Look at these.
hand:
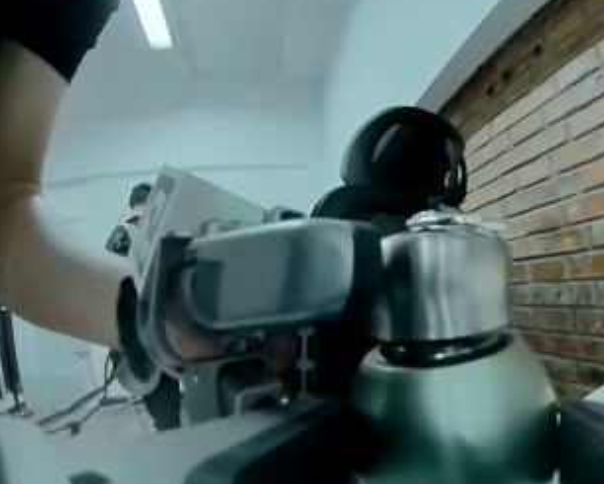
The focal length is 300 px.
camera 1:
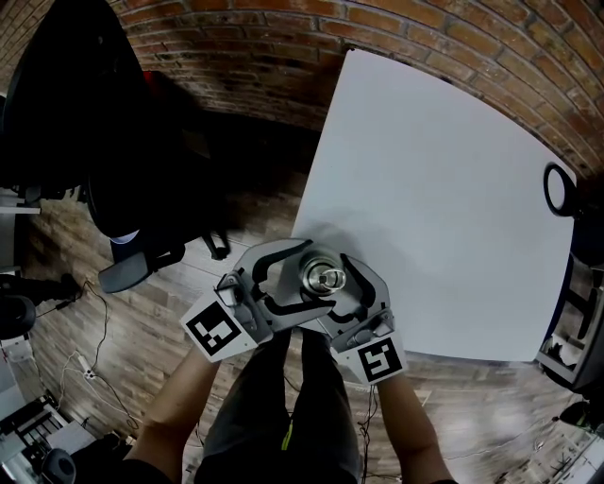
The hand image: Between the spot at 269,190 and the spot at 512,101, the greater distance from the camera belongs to the spot at 269,190.
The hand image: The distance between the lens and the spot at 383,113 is 469 mm.
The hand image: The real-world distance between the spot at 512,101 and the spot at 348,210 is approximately 599 mm.
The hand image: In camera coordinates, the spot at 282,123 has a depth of 3776 mm.
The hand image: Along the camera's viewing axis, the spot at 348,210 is 402 mm out.
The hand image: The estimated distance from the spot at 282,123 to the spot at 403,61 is 2950 mm.
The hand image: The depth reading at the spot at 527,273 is 572 mm.
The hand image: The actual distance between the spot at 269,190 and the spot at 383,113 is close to 3160 mm.
